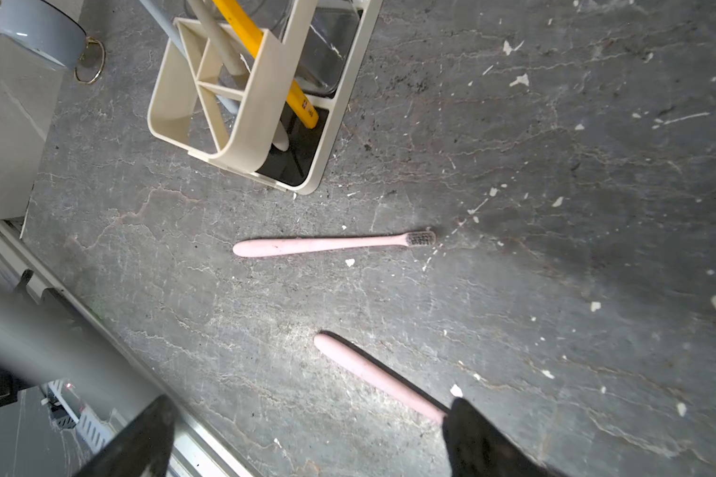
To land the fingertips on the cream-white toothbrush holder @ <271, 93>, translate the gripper 1 inch left, 3 inches up and 5 inches forward.
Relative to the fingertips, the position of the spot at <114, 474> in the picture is lower.
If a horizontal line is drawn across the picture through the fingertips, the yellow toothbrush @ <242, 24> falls above it.
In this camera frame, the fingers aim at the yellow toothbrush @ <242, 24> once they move up.
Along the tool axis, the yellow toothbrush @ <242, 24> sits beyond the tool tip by 5 inches.
